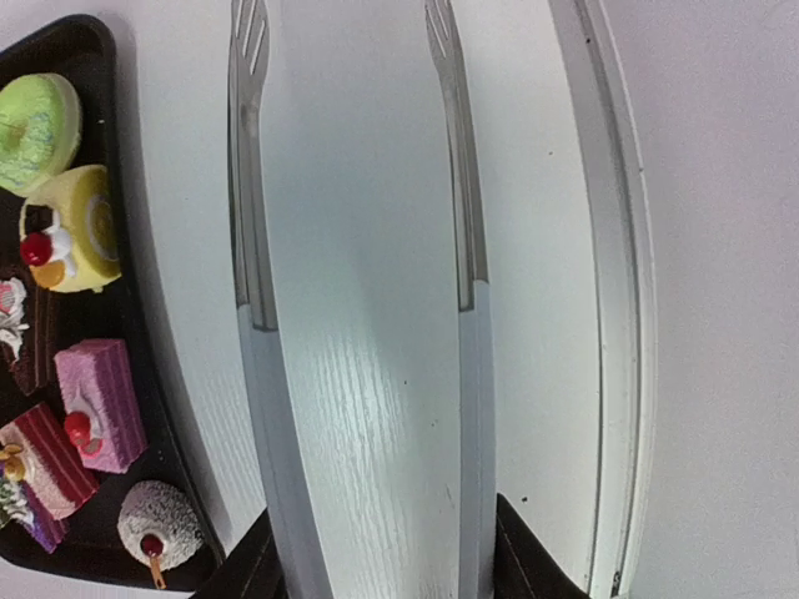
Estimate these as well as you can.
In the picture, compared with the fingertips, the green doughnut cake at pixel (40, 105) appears higher.
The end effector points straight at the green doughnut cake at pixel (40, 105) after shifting 17.1 cm left and 10.9 cm up.
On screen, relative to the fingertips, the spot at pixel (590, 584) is lower.
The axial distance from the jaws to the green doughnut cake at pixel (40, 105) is 11.7 cm.
